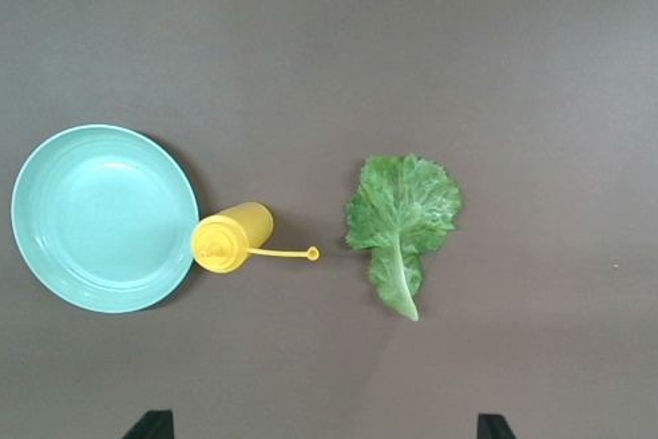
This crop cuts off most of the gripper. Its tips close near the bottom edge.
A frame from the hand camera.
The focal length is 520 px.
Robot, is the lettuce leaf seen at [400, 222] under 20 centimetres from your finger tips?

no

